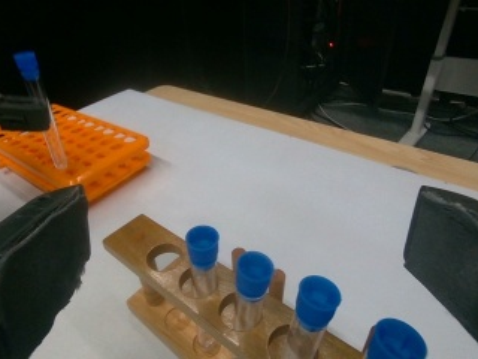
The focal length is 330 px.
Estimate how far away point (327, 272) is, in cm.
28.3
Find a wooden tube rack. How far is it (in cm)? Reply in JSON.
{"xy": [151, 238], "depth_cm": 21.6}
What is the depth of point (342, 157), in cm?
42.4
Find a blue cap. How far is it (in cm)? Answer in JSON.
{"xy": [396, 343], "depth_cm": 11.3}
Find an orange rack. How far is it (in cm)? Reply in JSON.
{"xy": [109, 156], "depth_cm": 38.5}
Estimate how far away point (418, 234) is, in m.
0.081
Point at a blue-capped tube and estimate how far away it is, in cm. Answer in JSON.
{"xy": [254, 268], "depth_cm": 14.3}
